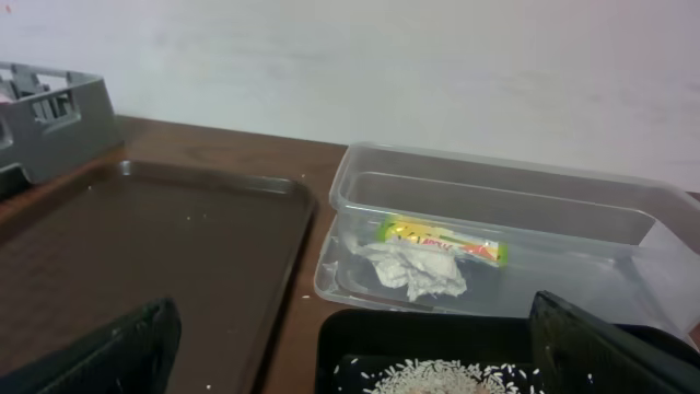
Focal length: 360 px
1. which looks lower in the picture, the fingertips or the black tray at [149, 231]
the fingertips
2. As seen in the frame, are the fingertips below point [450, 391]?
no
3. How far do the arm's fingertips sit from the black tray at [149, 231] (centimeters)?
approx. 35.4 cm
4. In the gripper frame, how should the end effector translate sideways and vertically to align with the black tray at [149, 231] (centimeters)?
left 21.4 cm, down 12.1 cm
